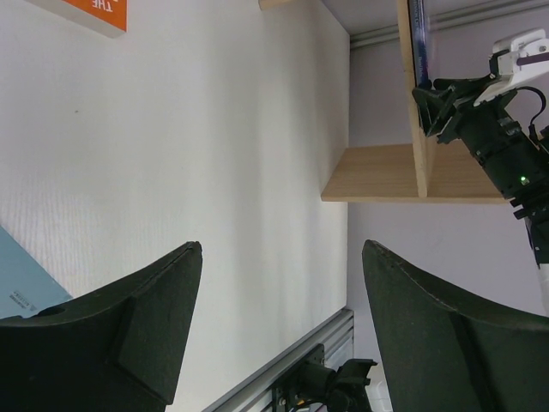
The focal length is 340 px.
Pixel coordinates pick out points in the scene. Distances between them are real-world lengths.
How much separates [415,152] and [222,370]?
0.46 metres

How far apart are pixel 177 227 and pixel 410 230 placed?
0.63 metres

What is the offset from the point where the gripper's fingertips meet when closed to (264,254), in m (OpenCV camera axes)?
(-0.024, 0.059, 0.396)

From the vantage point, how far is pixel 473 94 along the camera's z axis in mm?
388

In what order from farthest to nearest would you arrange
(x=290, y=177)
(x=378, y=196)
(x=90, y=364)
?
(x=378, y=196), (x=290, y=177), (x=90, y=364)

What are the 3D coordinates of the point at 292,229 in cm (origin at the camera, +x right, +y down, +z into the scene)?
(2.6, 4.3, 62.2)

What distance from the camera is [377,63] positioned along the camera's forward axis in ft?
2.83

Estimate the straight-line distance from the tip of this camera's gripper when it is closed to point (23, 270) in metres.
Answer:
0.22

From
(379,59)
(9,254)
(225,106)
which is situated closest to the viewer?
(9,254)

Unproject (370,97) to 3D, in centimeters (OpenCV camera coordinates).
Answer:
(23.9, -28.6, 87.6)

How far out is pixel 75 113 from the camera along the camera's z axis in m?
0.29

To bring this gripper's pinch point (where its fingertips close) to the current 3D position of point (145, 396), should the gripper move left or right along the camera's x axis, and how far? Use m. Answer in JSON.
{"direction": "left", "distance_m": 0.037}

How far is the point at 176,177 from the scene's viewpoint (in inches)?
15.20

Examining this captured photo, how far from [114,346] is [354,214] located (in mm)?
854

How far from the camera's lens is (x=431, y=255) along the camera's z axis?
81.1 centimetres

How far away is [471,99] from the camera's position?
38.7 cm

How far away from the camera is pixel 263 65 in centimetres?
52.8

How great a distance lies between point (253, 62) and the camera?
0.51 metres

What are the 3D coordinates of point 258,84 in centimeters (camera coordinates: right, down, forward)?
(-3.1, -18.9, 51.8)

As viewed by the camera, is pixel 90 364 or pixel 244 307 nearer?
pixel 90 364

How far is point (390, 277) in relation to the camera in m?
0.11

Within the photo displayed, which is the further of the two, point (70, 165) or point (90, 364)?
point (70, 165)

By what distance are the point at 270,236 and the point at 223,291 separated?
134mm

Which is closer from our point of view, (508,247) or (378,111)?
(508,247)

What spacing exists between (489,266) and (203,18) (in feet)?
2.49

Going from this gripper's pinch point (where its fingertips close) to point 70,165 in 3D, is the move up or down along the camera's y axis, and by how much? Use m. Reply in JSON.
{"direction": "up", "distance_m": 0.055}

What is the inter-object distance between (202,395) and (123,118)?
1.152ft
